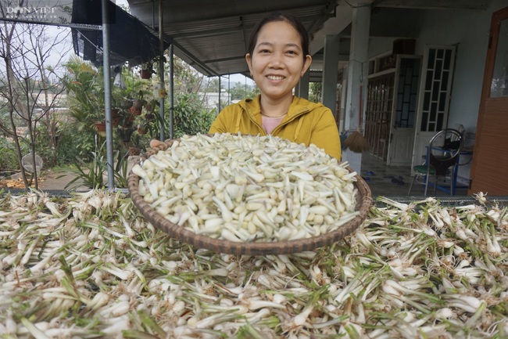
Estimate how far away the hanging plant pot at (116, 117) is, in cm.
433.6
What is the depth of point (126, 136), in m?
4.617
